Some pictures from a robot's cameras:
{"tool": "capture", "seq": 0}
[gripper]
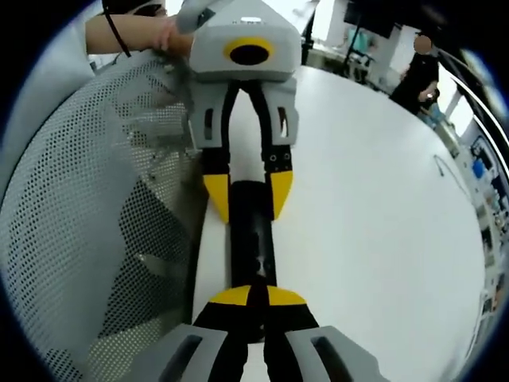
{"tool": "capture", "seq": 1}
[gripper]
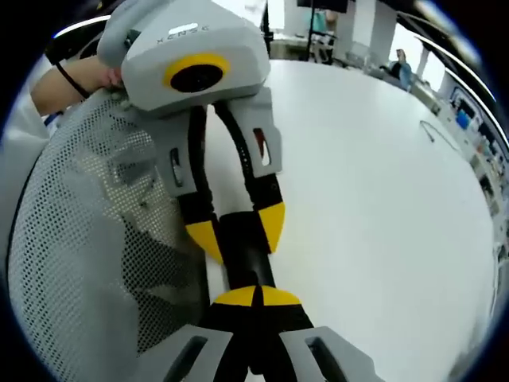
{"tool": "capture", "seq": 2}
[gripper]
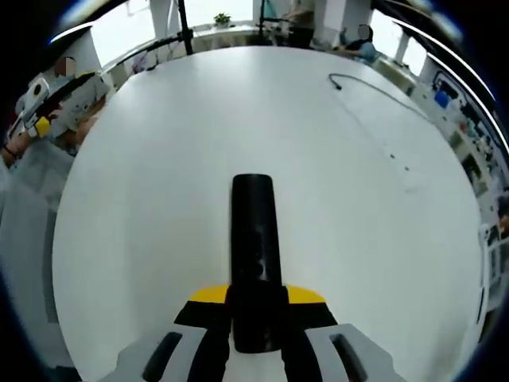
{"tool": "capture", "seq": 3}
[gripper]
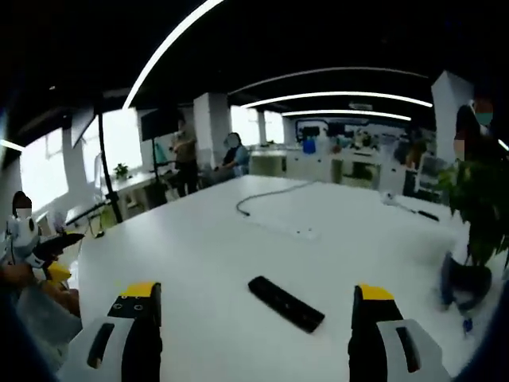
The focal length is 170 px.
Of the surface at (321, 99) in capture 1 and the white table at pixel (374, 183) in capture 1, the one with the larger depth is the surface at (321, 99) in capture 1.
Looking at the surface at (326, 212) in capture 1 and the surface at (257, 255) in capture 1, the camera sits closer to the surface at (257, 255) in capture 1.
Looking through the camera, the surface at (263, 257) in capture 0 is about 13.4 cm away.
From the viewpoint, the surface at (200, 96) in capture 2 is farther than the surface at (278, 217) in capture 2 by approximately 9.4 cm.
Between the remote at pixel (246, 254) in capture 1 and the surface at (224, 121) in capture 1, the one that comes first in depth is the surface at (224, 121) in capture 1.
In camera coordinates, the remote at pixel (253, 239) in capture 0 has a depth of 14.0 cm.
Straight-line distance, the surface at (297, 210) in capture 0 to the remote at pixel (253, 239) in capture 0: 6.3 cm.
